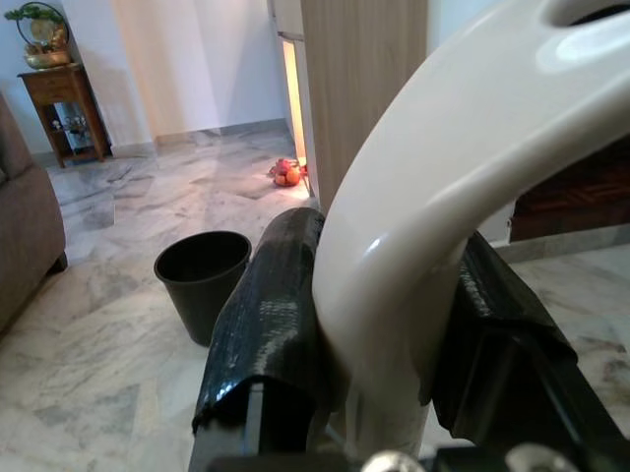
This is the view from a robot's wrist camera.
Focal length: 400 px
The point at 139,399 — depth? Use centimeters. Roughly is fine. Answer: 103 centimeters
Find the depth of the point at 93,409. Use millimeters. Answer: 1027 millimeters
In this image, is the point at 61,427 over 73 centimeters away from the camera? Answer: Yep
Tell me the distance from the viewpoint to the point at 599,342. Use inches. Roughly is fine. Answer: 40 inches
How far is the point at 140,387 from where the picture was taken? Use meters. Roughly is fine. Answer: 1.07 meters
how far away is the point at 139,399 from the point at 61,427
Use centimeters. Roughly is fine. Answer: 18 centimeters
